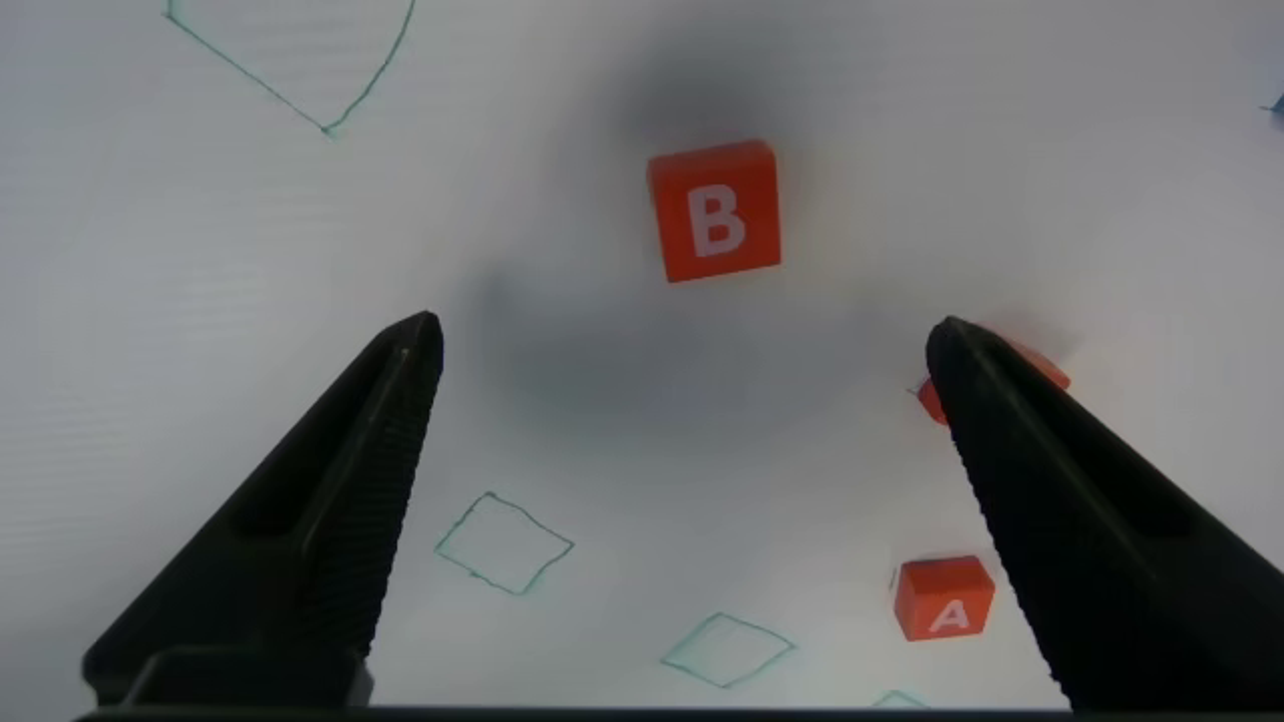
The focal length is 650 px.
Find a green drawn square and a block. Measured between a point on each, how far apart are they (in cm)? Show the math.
Green drawn square: pixel (488, 510), depth ≈ 22.6 cm
Block: pixel (711, 183), depth ≈ 15.4 cm
Gap in the image plane ≈ 11.7 cm
Depth gap = 22.6 − 15.4 = 7.2 cm
Total distance = √(gap in the image plane² + depth gap²) = √(11.7² + 7.2²) = 13.7 cm
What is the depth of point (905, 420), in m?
0.216
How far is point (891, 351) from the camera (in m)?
0.201
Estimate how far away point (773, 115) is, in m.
0.162
